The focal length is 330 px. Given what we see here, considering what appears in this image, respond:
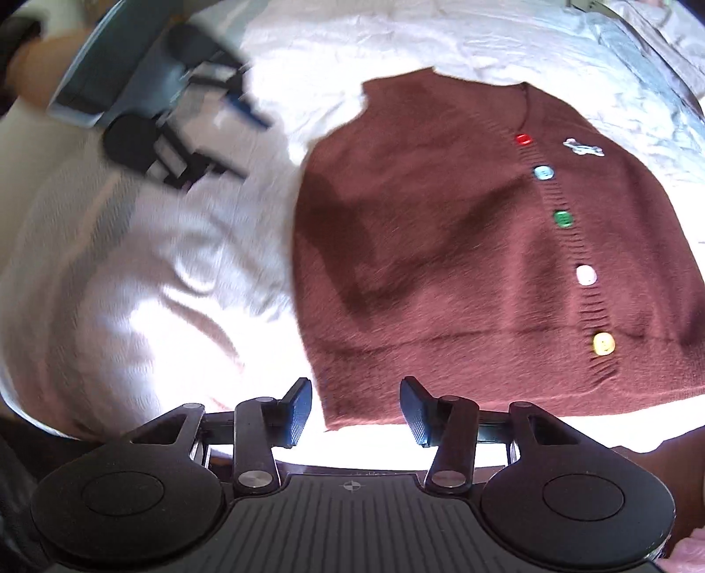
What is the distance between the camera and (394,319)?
0.248m

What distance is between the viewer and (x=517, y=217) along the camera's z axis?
28.9cm

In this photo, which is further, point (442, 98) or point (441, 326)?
point (442, 98)

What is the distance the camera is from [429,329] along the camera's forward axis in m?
0.243

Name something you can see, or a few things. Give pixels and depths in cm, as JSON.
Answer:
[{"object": "small white embroidered emblem", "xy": [584, 148], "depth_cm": 35.5}, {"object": "reddish-brown knitted cardigan", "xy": [441, 265], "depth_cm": 26.8}]

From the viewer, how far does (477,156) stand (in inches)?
13.25

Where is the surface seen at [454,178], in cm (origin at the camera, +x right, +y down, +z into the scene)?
(10.4, -13.6, 31.9)

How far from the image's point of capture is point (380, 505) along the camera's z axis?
5.1 cm

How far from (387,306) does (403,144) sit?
21.4cm

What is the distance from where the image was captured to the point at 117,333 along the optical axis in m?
0.256

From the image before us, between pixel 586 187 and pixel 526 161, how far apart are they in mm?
86

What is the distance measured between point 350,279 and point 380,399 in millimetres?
101

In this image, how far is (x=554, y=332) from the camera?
0.237 metres

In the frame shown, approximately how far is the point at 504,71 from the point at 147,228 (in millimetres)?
639

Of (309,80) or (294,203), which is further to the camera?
(309,80)

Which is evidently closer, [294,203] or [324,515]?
[324,515]

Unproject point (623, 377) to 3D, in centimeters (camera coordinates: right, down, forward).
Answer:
(23.7, 6.2, 21.5)

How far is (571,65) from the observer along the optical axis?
48.0 centimetres
